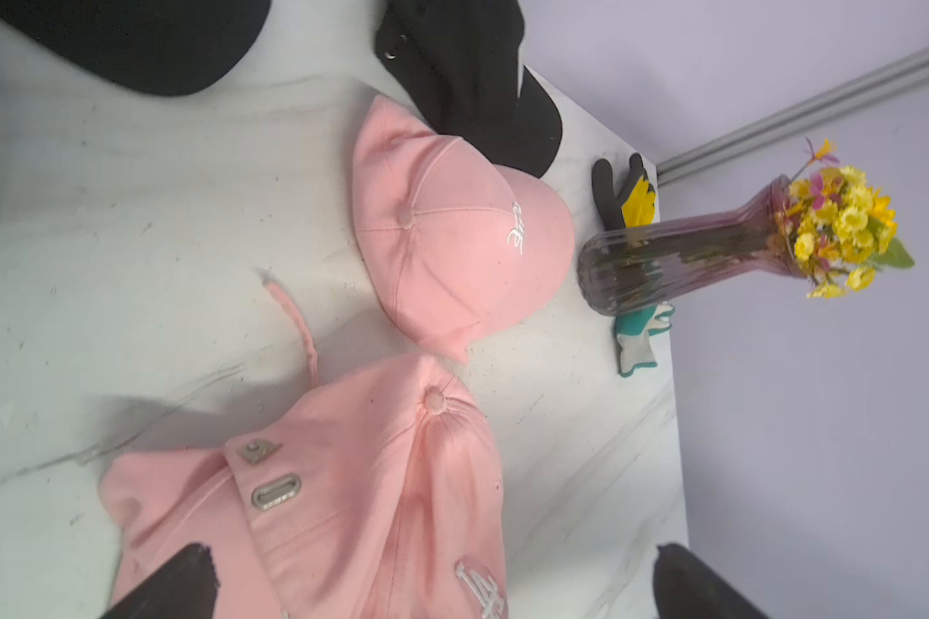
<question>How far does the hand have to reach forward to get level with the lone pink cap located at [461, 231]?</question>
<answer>Close to 27.2 centimetres.</answer>
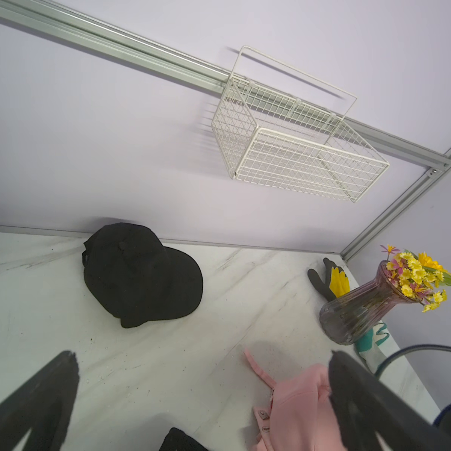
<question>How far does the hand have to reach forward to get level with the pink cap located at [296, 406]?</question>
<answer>Close to 18.0 centimetres.</answer>
